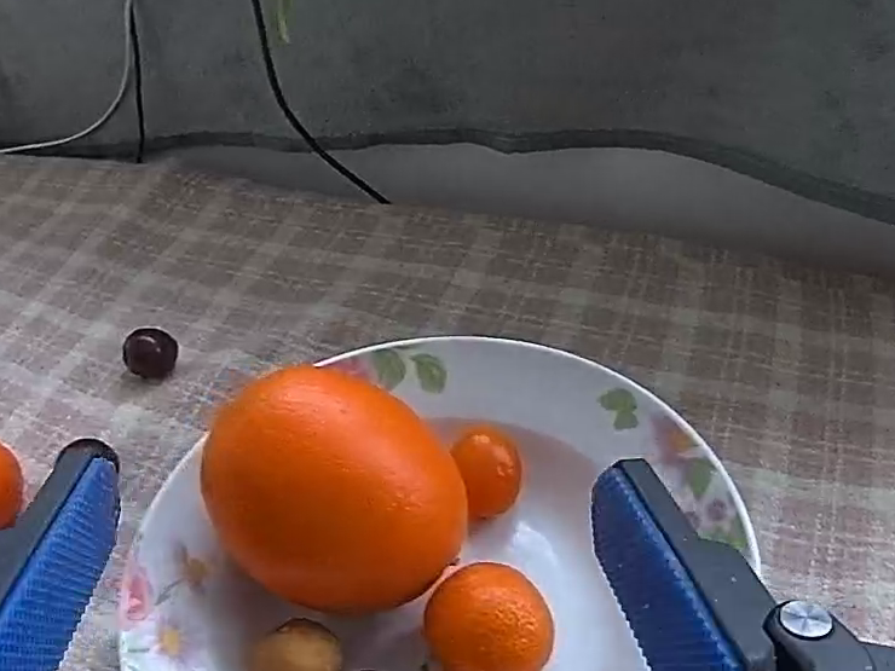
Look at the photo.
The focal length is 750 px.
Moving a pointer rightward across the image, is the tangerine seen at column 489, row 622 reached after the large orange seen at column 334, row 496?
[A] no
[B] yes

B

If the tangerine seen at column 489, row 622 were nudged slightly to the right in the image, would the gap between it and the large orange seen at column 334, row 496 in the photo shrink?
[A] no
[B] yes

A

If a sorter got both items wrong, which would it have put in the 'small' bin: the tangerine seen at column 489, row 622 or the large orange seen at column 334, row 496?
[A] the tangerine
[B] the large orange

B

